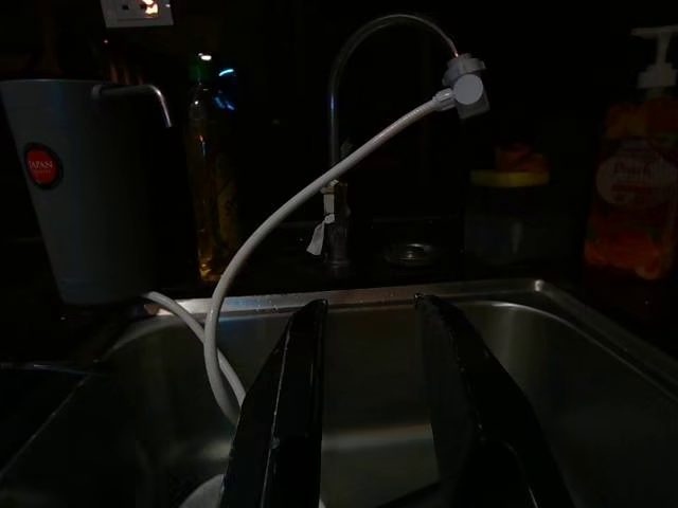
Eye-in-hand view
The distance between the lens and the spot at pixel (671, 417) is 341 millimeters.
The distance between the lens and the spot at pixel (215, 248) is 543 millimeters.
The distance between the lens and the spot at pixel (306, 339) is 85 millimeters.
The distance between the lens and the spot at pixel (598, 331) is 431 millimeters.
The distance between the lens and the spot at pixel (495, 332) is 508 millimeters.
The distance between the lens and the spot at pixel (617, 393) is 390 millimeters.
